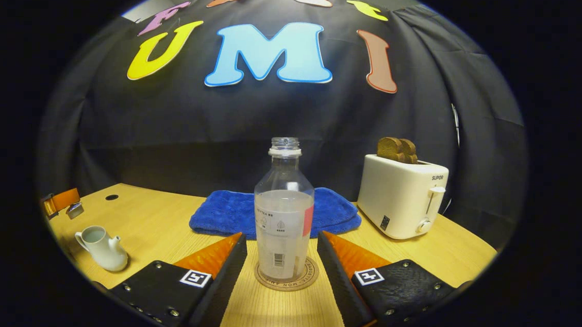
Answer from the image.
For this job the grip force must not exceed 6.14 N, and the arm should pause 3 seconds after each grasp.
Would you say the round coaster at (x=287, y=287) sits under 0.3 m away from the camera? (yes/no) yes
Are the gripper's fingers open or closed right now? The gripper is open, with a gap between its two fingers.
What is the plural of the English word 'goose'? Geese
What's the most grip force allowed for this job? 6.14 N
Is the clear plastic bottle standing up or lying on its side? Standing upright.
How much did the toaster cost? Can't tell from the photo.
